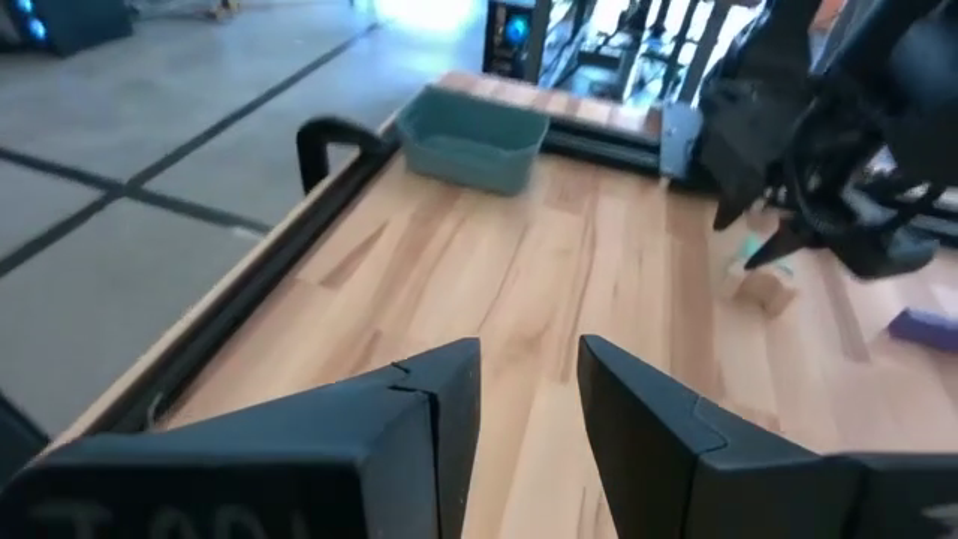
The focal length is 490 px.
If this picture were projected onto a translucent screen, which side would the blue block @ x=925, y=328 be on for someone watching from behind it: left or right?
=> Left.
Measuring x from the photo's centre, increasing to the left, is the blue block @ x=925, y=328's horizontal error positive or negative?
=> Negative.
